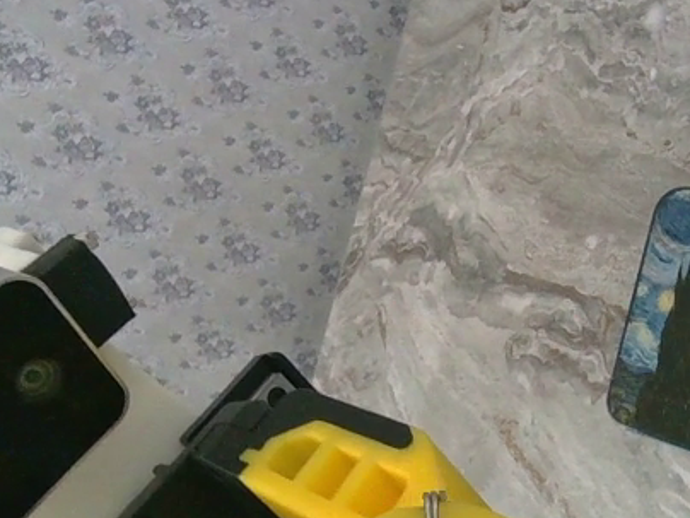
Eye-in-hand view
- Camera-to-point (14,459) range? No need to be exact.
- Point (14,459) sits about 126 millimeters away.
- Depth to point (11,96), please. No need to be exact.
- Point (11,96) sits about 670 millimeters away.
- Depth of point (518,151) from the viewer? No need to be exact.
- Its depth is about 563 millimeters.
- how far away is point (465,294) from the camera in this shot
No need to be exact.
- It's about 575 millimeters away.
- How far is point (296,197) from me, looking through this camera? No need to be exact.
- It's 806 millimeters away.
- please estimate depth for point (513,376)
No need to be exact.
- Point (513,376) sits about 501 millimeters away.
